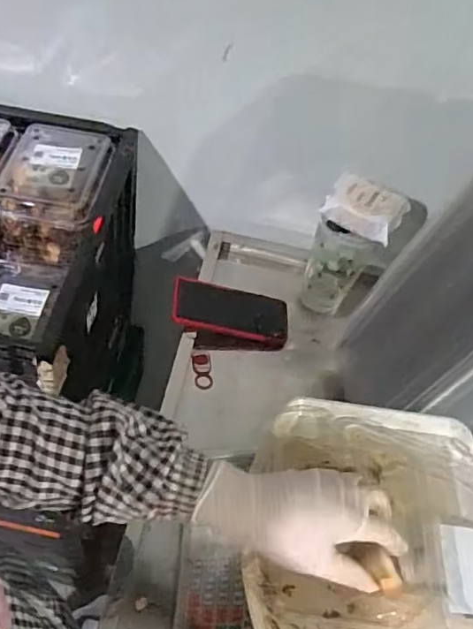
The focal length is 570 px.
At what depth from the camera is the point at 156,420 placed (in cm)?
44.1

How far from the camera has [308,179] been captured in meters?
0.851

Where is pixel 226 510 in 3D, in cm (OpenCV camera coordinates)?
(-0.7, 14.7, 40.5)

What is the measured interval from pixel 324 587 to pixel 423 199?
54.3cm

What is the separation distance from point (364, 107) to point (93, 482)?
587 mm

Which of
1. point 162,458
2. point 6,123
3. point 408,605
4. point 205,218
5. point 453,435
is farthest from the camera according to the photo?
point 205,218

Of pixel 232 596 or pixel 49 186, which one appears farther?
pixel 49 186

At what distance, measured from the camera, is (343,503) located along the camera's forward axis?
1.383 ft

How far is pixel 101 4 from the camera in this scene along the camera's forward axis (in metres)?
0.718

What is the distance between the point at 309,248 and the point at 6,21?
1.637 feet

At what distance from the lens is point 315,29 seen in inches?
29.03

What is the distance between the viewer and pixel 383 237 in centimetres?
72.0

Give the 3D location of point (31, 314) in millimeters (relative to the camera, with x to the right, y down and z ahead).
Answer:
(-245, 2, 662)

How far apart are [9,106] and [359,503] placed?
2.275 ft

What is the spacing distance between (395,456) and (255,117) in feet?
1.554

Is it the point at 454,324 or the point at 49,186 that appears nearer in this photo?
the point at 454,324

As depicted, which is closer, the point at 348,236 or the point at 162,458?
the point at 162,458

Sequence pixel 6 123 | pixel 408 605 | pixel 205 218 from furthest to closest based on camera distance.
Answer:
pixel 205 218 → pixel 6 123 → pixel 408 605

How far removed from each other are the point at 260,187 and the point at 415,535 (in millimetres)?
530

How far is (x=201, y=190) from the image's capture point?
87.9 cm

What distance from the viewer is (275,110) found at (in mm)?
797

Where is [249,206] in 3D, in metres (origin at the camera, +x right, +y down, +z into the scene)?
(0.014, -0.149, 0.886)

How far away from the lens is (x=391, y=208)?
2.427ft
